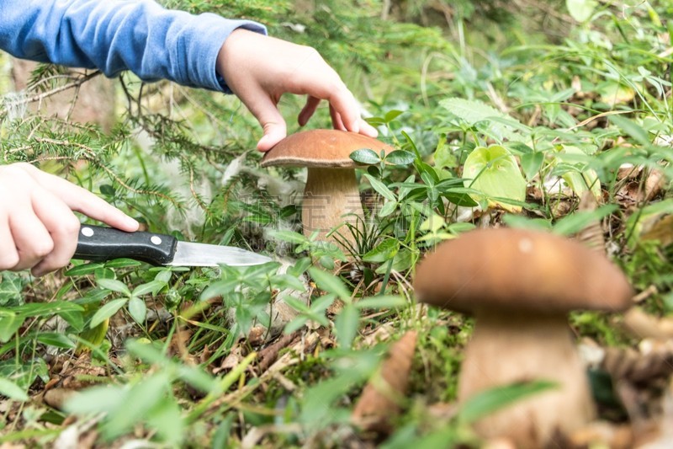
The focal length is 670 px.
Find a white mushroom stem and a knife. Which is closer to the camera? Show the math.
White mushroom stem: pixel (527, 362), depth ≈ 29.7 cm
Knife: pixel (158, 248), depth ≈ 54.2 cm
Comparison: 29.7 < 54.2
Closer to the camera: white mushroom stem
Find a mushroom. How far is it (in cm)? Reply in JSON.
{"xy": [523, 321], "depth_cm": 30.0}
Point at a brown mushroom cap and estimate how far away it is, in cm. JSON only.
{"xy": [520, 274], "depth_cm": 27.3}
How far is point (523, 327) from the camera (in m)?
0.30
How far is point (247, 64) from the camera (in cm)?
63.6
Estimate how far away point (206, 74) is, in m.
0.66
